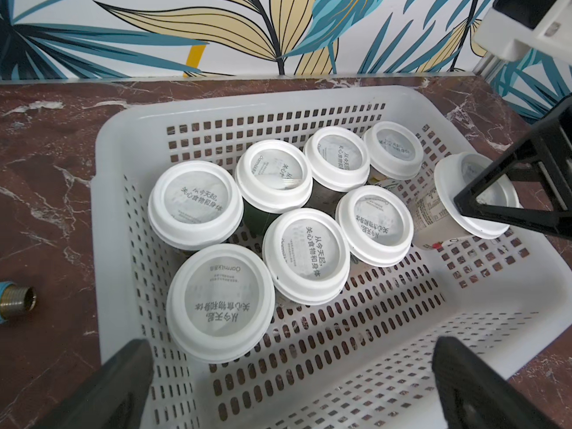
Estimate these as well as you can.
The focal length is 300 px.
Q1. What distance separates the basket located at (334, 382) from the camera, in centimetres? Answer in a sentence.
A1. The z-distance from the camera to the basket located at (334, 382) is 25.1 centimetres.

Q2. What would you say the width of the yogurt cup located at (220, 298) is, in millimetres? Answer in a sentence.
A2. To fit around the yogurt cup located at (220, 298), the fingers should spread 69 millimetres.

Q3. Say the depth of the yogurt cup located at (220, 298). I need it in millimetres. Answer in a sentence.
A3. From the viewpoint of this photo, the yogurt cup located at (220, 298) is 202 millimetres away.

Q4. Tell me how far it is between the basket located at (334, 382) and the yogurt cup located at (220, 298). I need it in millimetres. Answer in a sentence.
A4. The estimated distance from the yogurt cup located at (220, 298) to the basket located at (334, 382) is 130 millimetres.

